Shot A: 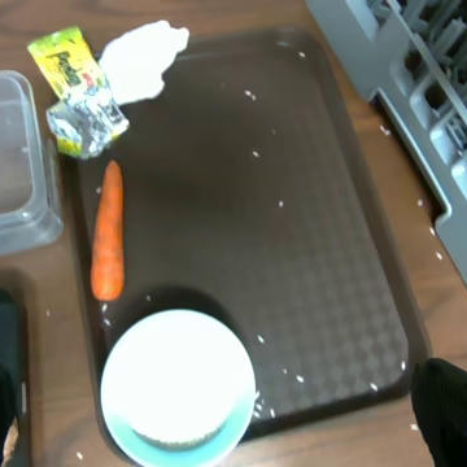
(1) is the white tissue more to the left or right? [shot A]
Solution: Left.
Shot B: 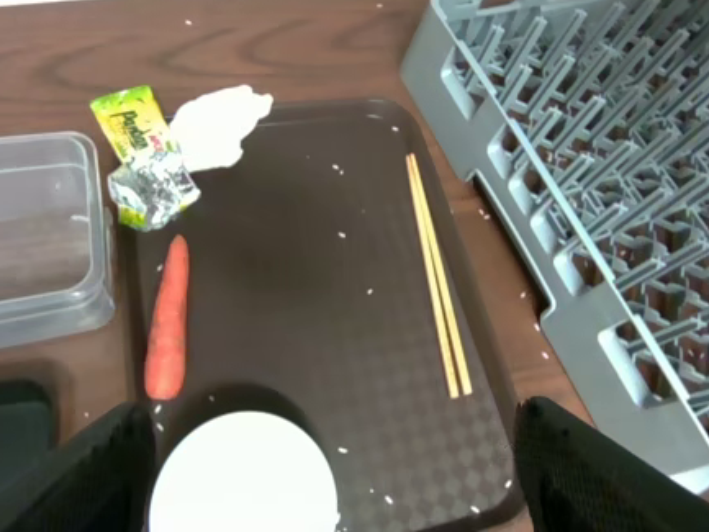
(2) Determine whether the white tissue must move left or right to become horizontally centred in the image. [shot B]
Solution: Right.
